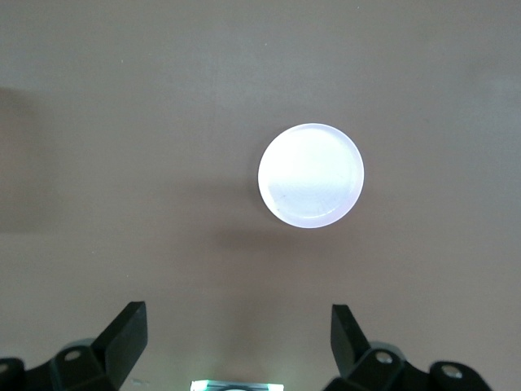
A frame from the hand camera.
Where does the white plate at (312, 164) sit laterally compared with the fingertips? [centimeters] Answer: right by 10.3 cm
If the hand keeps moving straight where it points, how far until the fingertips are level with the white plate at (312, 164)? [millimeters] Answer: 408 mm
